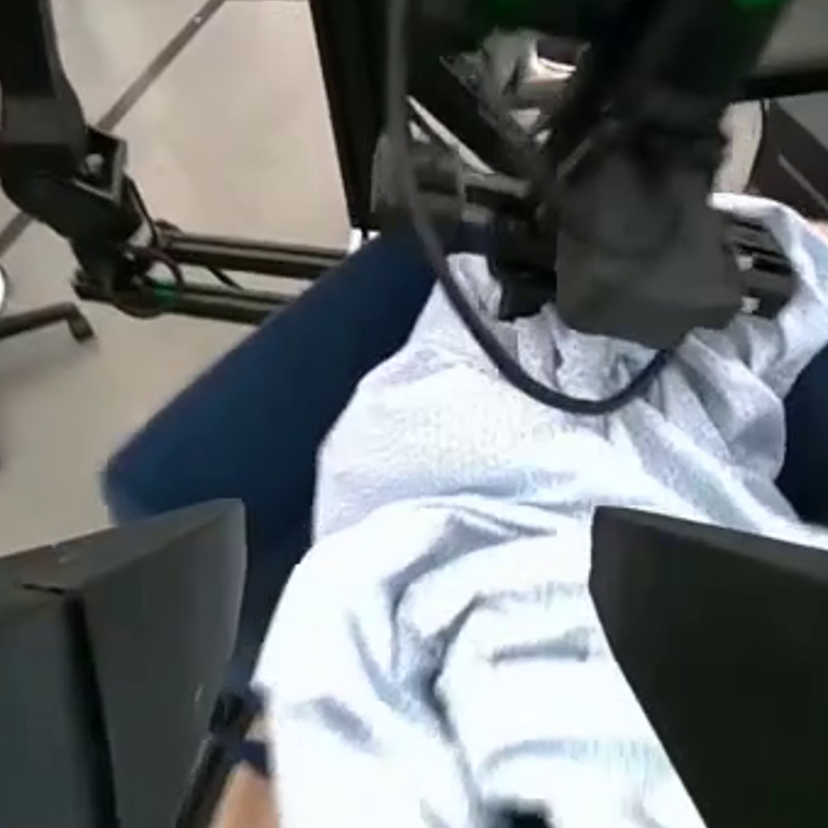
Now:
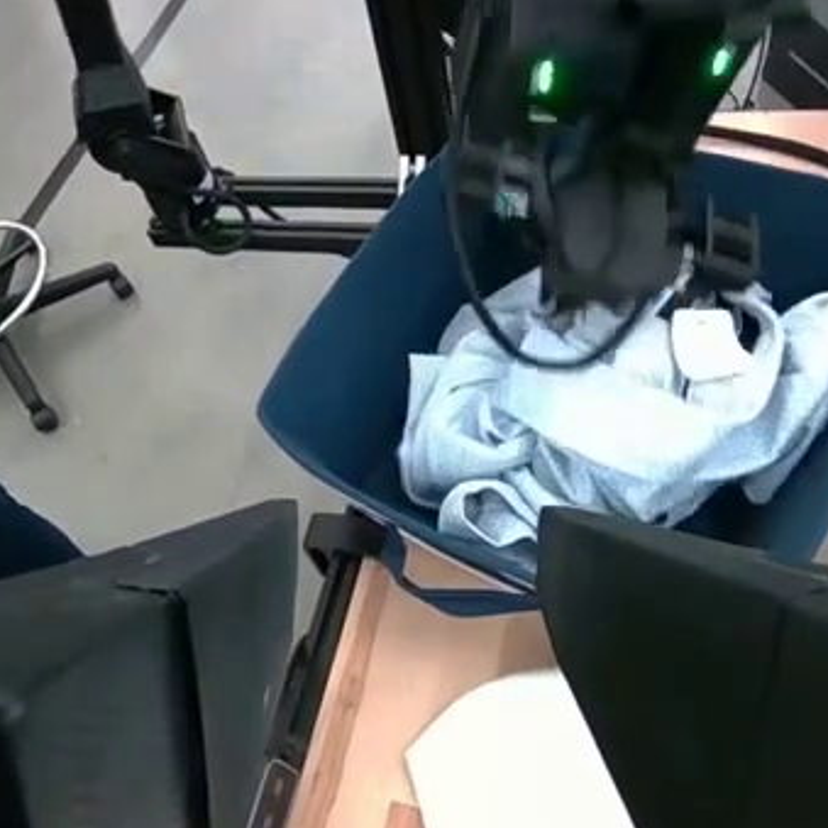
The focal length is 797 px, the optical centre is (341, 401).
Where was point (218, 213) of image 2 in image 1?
[151, 271]
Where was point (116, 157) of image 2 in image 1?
[32, 199]
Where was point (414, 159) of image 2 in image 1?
[366, 234]
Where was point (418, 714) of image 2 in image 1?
out of view
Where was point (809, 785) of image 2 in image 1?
on the gripper
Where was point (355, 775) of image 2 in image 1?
out of view
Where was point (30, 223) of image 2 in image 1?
out of view
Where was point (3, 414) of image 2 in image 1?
out of view
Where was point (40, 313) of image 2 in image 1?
out of view
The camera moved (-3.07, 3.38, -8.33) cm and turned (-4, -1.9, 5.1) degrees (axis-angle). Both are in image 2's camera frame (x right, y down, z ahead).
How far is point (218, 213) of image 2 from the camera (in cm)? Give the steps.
In image 1: (151, 271)
Lens distortion: small
Without the rotation = (151, 271) rotated by (4, 1.9, -5.1) degrees = (163, 231)
Parallax in x = 163 - 218 = -55 px
Pixels from centre = 163 - 341 = -178 px
Depth = (focal length * move right - pixels from centre * move ahead) / parallax = (797 * (-3.07) - (-178) * (-8.33)) / (-55) = (-2446.79 - 1482.74) / (-55) = -3929.53 / (-55) = 71.4 cm
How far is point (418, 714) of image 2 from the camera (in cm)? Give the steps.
In image 1: out of view, so can't triangulate
Depth by eye ≈ 46.0 cm
